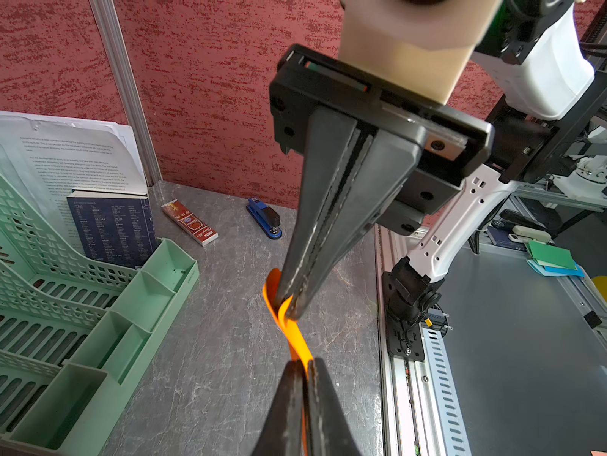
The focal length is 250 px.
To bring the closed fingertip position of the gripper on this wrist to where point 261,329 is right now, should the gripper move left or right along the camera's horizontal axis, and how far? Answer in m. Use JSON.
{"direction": "left", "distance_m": 0.086}

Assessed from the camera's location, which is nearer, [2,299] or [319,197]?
[319,197]

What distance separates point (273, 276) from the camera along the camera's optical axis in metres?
0.118

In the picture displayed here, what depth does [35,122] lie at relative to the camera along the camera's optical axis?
0.412 m

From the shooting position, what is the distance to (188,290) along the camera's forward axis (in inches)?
21.76

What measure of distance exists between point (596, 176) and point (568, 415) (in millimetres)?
956

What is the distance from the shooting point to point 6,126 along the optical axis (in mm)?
412

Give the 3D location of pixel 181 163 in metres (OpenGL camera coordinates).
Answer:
(-0.389, 0.192, -0.819)

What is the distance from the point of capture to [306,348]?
9.9 centimetres

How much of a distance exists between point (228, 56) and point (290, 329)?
0.685 m

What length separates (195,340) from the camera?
491 mm

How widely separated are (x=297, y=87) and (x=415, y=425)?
20.44 inches

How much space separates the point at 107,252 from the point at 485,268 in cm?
91.8

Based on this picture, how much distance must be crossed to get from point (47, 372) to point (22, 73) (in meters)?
0.493

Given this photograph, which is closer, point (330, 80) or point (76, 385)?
point (330, 80)

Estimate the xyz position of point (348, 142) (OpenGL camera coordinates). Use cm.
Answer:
(1.9, 3.4, -10.7)

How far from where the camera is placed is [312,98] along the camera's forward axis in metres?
0.110

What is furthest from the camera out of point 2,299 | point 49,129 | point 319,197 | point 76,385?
point 2,299

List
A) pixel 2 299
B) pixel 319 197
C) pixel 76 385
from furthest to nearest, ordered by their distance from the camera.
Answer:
pixel 2 299, pixel 76 385, pixel 319 197

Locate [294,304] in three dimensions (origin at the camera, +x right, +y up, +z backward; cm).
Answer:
(-0.4, -2.9, -10.5)

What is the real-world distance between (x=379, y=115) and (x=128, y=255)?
0.582 meters

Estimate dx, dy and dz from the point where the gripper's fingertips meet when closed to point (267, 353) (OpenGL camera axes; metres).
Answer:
(-0.069, -0.173, -0.393)

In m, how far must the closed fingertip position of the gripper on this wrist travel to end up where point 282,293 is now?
0.028

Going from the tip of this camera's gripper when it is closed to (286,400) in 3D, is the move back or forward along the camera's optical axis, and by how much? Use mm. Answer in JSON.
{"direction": "back", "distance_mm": 22}

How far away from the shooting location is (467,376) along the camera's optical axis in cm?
49.2

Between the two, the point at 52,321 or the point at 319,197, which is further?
the point at 52,321

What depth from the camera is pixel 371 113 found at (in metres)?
0.107
